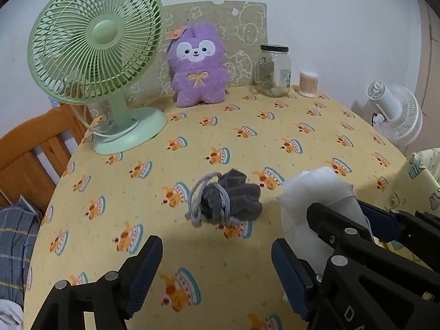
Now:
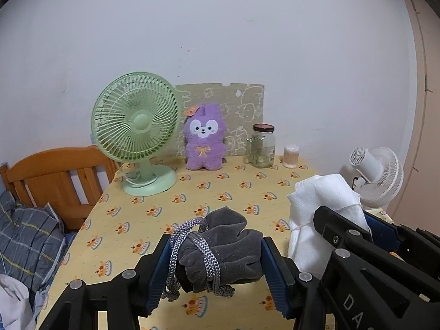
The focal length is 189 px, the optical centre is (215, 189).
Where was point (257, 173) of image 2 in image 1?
[274, 102]
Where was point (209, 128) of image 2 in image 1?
[204, 49]
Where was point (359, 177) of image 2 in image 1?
[378, 113]
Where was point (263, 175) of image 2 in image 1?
[283, 104]
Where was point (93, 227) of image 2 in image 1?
[56, 216]
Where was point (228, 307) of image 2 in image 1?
hidden
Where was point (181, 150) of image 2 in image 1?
[166, 88]
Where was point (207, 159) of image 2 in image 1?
[206, 88]
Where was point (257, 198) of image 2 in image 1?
[291, 131]
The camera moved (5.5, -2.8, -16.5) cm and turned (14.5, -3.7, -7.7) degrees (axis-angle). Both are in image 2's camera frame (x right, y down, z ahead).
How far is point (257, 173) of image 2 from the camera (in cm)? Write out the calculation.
In image 1: (274, 102)
Lens distortion: too large to triangulate
Estimated depth ≈ 59.6 cm
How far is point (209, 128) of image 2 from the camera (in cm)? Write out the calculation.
In image 1: (204, 49)
Lens distortion: too large to triangulate
Estimated depth ≈ 58.0 cm
